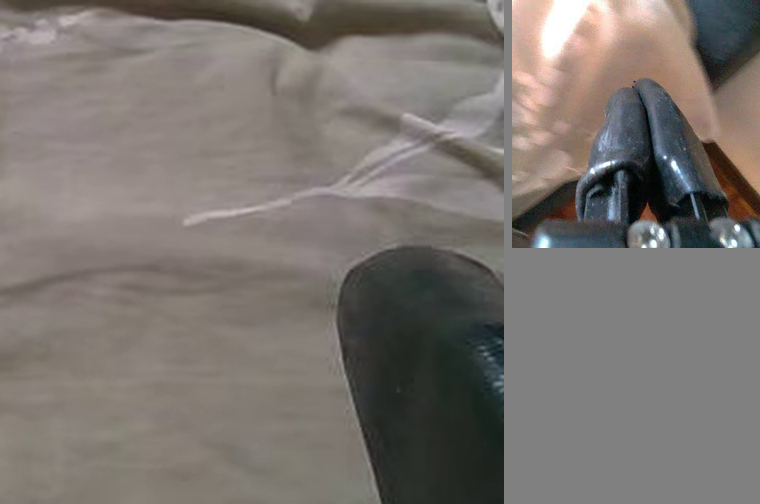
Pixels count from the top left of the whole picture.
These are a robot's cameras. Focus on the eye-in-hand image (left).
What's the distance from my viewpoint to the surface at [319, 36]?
around 33.8 cm
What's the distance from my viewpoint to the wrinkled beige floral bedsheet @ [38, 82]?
around 30.7 cm
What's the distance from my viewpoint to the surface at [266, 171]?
around 29.9 cm
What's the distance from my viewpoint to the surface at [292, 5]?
around 34.4 cm
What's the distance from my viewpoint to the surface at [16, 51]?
around 31.3 cm
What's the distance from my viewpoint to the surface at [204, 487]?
around 24.0 cm
